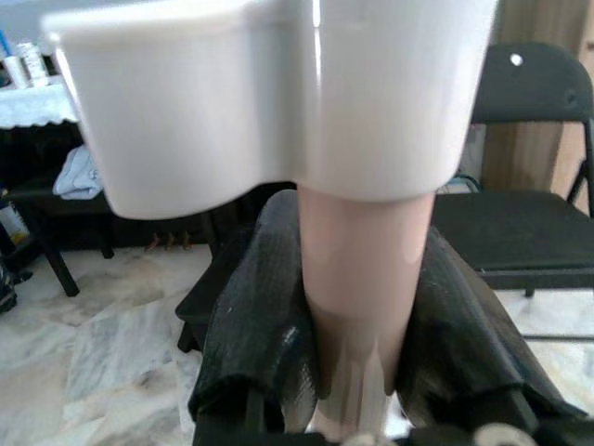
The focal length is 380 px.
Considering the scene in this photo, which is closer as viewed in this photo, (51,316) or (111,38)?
(111,38)

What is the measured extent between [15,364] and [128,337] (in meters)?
0.306

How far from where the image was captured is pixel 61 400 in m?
0.905

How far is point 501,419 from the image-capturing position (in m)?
0.072

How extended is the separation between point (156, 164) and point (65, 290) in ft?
4.672

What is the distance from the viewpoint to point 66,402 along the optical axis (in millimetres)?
899

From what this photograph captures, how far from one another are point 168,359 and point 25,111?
0.795m

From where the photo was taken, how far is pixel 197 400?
71 millimetres

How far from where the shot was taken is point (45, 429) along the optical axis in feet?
2.776

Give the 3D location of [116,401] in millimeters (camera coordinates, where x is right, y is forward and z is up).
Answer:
(-438, 885, -441)

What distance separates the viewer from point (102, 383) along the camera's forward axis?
0.932 meters

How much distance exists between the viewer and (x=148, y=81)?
56 mm

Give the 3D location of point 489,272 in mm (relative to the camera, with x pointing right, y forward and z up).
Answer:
(335, 650, -95)

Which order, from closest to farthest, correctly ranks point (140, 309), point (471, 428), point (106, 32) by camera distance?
point (106, 32), point (471, 428), point (140, 309)

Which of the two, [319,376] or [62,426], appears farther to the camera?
[62,426]

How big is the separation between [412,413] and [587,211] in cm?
98.2

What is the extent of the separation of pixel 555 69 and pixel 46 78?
1.295m

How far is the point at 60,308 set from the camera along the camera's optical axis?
3.952 feet

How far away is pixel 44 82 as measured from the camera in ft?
3.423

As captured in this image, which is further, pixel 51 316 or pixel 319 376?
pixel 51 316

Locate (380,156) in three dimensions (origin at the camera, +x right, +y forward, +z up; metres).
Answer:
(0.014, 0.063, 0.010)

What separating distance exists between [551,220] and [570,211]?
0.060 metres

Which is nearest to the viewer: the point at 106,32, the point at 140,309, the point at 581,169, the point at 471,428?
the point at 106,32
